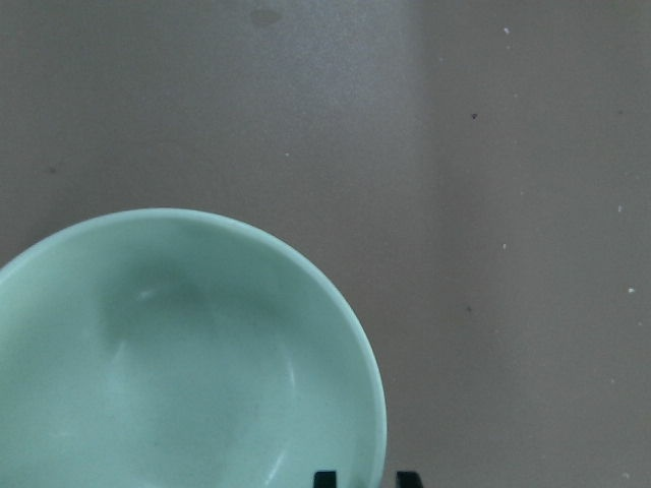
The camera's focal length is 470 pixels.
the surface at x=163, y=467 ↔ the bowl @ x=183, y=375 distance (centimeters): 3.6
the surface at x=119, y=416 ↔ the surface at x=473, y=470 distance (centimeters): 14.8
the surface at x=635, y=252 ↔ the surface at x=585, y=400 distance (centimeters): 7.0
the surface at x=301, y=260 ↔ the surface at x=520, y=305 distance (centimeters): 11.3
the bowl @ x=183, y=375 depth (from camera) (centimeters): 19.0
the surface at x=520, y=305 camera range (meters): 0.207
